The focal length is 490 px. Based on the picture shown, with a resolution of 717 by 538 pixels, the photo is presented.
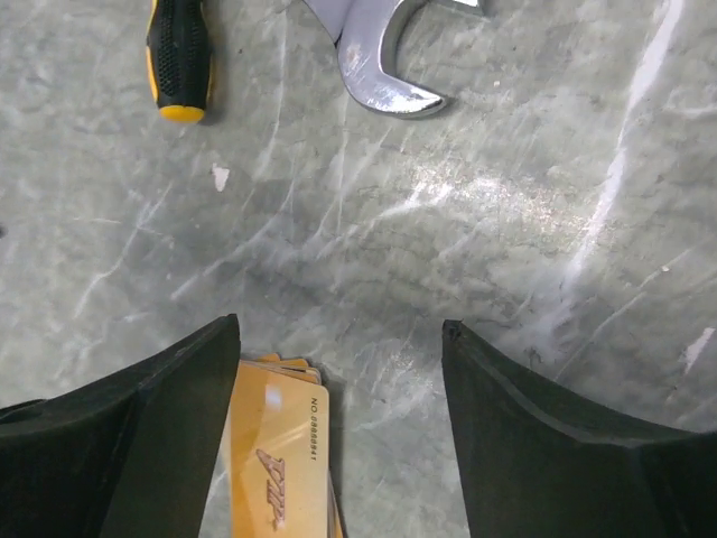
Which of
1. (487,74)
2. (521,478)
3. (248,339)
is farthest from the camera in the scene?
(248,339)

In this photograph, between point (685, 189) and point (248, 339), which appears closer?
point (685, 189)

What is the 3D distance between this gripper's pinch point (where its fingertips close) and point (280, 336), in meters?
0.058

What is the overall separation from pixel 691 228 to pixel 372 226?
3.64 inches

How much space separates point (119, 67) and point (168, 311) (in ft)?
0.423

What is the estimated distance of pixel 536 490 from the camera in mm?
70

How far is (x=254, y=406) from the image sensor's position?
0.203 meters

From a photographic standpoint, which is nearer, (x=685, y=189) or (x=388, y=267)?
(x=685, y=189)

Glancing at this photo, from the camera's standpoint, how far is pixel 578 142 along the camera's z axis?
0.427 ft

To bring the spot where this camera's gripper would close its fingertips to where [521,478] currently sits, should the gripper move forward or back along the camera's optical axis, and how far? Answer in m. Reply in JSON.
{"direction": "back", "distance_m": 0.074}

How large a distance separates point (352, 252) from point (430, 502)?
9.0 centimetres

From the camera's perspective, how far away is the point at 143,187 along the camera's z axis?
24.6 centimetres

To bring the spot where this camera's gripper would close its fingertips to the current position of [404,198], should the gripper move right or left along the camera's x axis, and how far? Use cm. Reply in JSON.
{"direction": "right", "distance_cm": 2.2}

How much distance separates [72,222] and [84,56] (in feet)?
0.314

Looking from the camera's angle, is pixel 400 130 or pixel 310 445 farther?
pixel 310 445

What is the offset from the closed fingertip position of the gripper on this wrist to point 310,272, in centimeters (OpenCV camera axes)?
(-1.2, -1.6, 3.8)

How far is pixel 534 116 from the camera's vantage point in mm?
136

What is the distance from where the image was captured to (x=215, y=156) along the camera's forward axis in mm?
213

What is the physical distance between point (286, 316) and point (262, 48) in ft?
0.351

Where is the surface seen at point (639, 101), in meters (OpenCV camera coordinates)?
(0.071, -0.042, 0.122)

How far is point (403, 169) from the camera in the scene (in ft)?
0.528

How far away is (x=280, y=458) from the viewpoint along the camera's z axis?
0.197 meters

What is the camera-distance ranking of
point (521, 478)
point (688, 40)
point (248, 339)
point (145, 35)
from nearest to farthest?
point (521, 478) → point (688, 40) → point (248, 339) → point (145, 35)

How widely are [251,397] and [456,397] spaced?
109 mm

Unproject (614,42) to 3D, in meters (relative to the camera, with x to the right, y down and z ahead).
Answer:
(0.066, -0.058, 0.123)

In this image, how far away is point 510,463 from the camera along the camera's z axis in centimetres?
8.1

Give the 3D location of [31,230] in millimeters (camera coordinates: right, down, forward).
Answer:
(-221, -26, 324)
